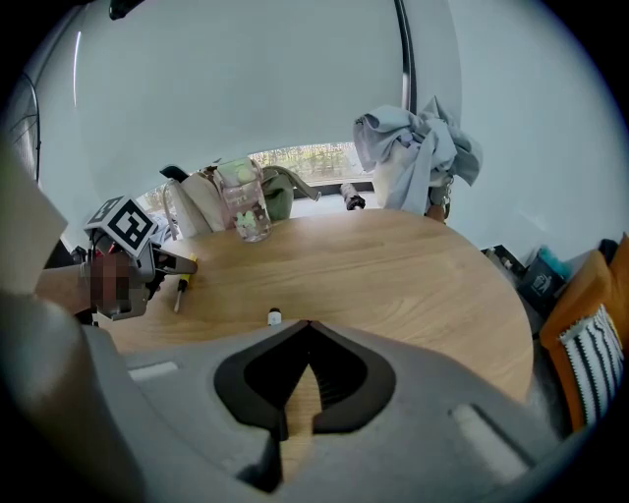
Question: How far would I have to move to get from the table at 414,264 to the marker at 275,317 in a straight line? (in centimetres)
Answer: ~23.3 cm

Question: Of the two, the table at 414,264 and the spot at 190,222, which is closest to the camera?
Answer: Pretty sure it's the table at 414,264.

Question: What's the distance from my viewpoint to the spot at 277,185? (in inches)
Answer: The camera is 14.0 in from the spot at 277,185.

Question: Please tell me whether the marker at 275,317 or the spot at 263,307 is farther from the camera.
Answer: Looks like the spot at 263,307.

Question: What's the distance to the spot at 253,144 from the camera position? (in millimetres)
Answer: The spot at 253,144 sits about 484 mm away.

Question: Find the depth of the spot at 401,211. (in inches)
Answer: It's 14.6 in away.

